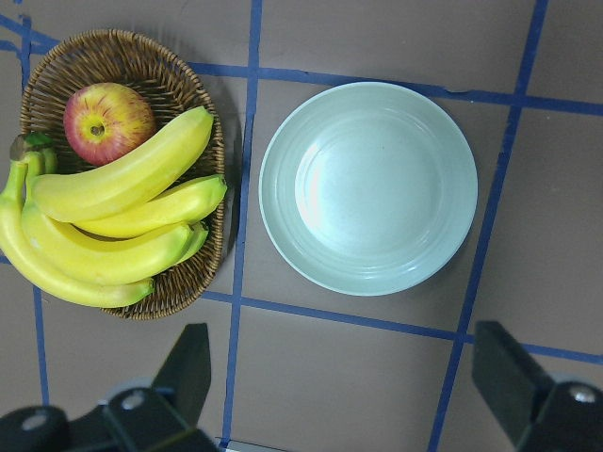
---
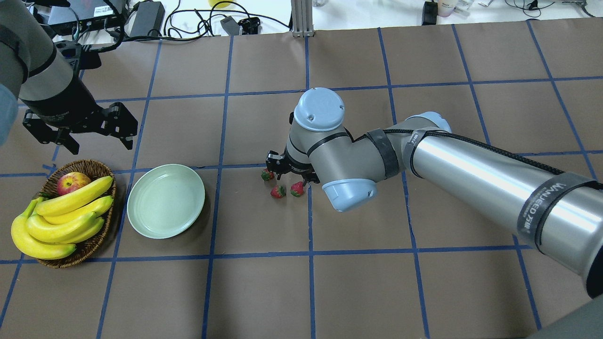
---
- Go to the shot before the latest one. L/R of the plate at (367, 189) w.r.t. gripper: right
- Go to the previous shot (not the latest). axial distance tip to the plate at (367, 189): 26.6 centimeters
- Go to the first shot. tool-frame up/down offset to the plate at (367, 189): up by 1.8 centimeters
